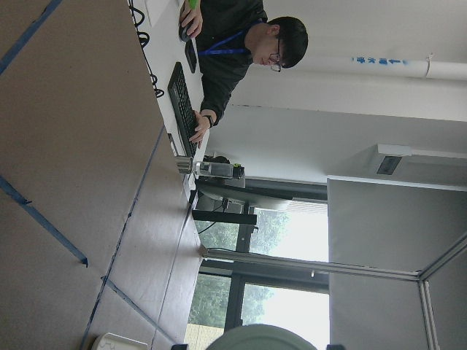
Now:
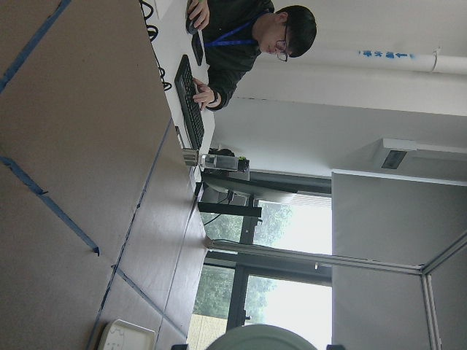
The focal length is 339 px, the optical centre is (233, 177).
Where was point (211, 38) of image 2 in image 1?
[205, 46]
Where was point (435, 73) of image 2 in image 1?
[428, 79]
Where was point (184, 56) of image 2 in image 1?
[178, 63]
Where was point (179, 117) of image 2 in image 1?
[173, 124]
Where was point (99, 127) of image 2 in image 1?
[87, 134]
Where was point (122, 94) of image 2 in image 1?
[111, 101]
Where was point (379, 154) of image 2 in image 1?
[374, 160]
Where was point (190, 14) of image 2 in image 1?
[182, 21]
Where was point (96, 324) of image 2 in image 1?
[85, 338]
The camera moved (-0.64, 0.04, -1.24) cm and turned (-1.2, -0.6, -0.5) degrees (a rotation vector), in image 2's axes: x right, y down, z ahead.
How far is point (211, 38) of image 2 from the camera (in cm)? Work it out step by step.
Match in image 1: (205, 46)
Lens distortion: small
With the camera's turn undone = (205, 46) rotated by (1.2, 0.6, 0.5) degrees = (210, 38)
Shift in x = 210 - 211 = -1 px, too small to triangulate
Estimated depth ≈ 152.7 cm
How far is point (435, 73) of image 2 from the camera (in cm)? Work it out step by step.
Match in image 1: (428, 79)
Lens distortion: small
With the camera's turn undone = (428, 79) rotated by (1.2, 0.6, 0.5) degrees = (435, 72)
Shift in y = 72 - 73 = -1 px, too small to triangulate
Estimated depth ≈ 255.9 cm
